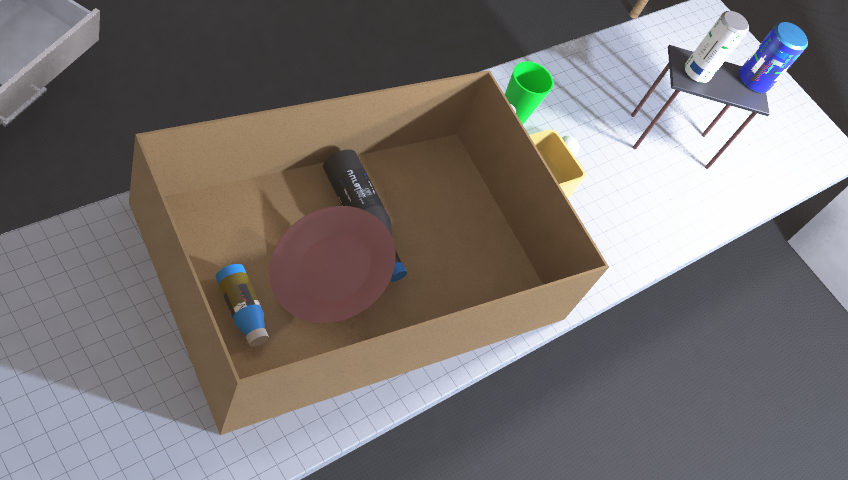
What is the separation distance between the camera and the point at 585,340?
239.4 cm

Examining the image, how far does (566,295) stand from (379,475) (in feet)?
2.37

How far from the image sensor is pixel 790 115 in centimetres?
211.5

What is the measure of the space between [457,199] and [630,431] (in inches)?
34.45

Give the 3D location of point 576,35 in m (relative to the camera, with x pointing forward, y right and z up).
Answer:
(2.995, 0.459, 0.615)

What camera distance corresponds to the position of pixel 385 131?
167.9 cm

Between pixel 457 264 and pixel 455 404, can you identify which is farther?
pixel 455 404

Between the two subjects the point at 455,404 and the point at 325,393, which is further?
the point at 455,404

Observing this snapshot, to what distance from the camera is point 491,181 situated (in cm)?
173.6

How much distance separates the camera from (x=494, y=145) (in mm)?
1702

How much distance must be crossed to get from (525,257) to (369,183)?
299 mm

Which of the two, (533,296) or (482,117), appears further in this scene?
(482,117)

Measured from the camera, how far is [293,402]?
1.39 metres

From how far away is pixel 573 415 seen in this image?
2.27 metres

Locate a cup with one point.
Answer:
(528, 88)

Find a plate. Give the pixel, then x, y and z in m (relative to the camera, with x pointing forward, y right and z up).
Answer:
[332, 264], at (1.531, -0.141, -0.038)

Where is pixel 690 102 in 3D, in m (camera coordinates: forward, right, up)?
(2.042, 0.546, 0.282)

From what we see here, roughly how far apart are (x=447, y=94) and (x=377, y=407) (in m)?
0.54

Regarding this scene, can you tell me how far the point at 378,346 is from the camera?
4.434ft
